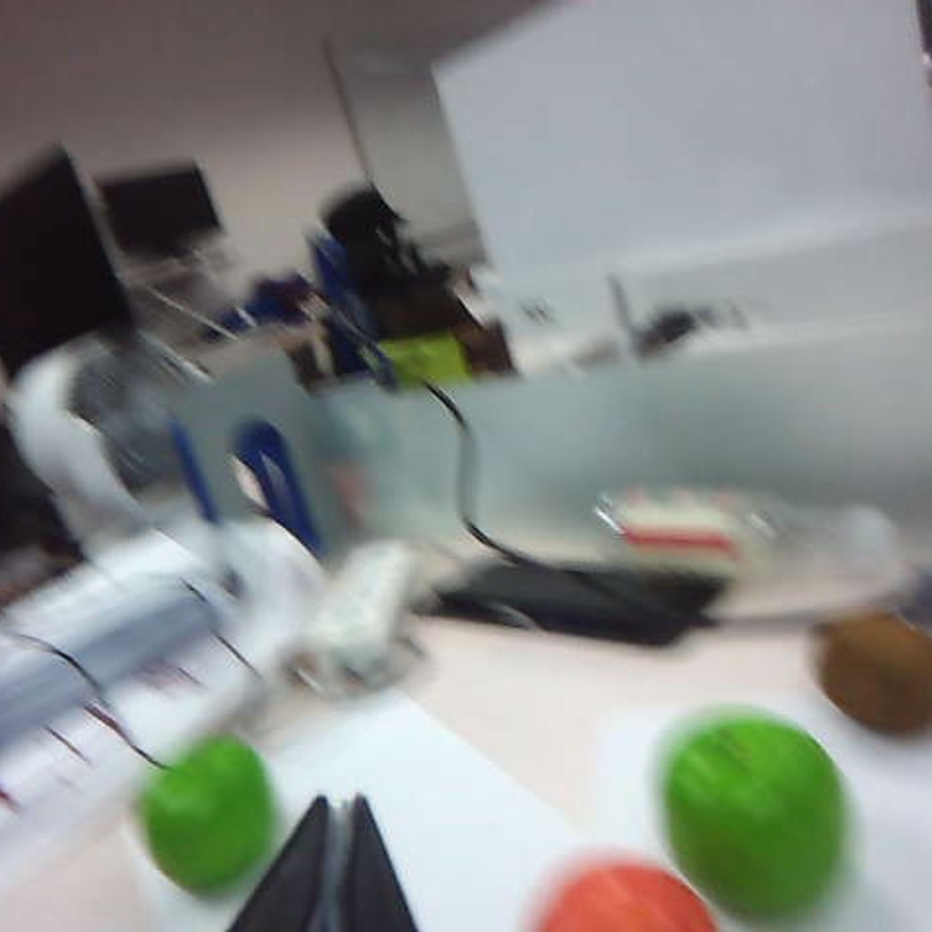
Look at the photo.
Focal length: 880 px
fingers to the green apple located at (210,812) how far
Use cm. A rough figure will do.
44 cm

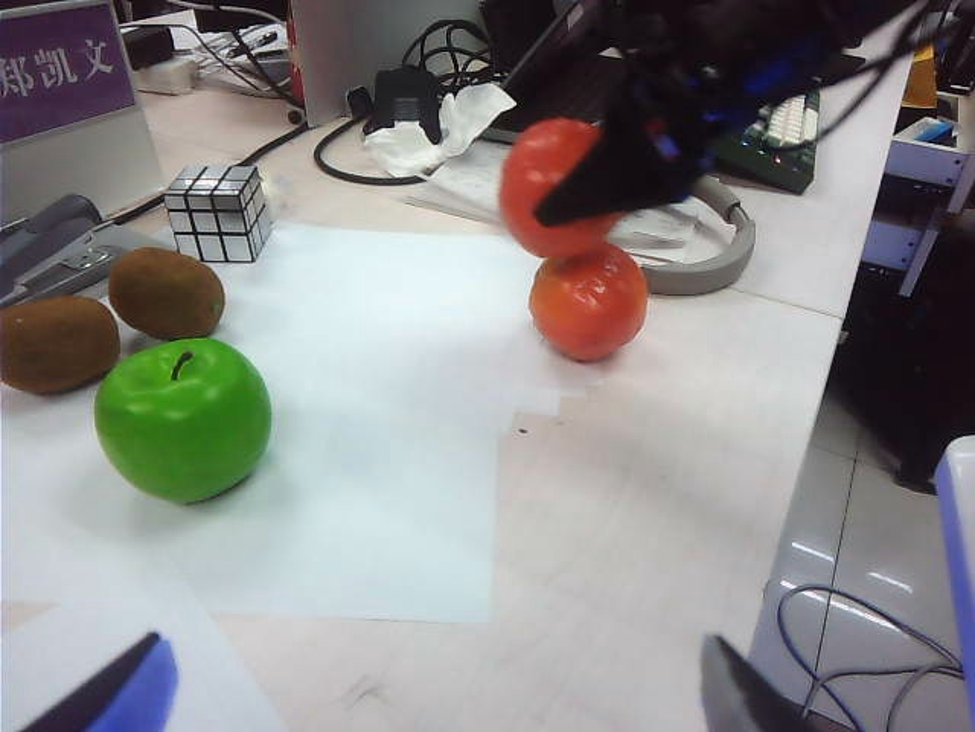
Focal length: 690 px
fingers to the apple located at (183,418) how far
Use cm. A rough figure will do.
27 cm

